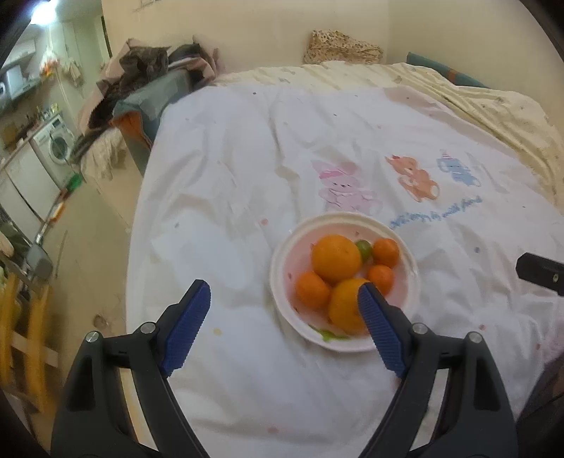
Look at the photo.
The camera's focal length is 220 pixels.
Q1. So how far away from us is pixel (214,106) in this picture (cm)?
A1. 53.6 cm

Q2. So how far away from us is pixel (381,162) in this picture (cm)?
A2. 39.7 cm

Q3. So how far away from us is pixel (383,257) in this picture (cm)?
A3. 25.7 cm

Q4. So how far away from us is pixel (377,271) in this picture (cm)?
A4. 24.2 cm

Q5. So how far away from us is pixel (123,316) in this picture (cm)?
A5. 69.3 cm

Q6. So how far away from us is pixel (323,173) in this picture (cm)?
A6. 39.7 cm

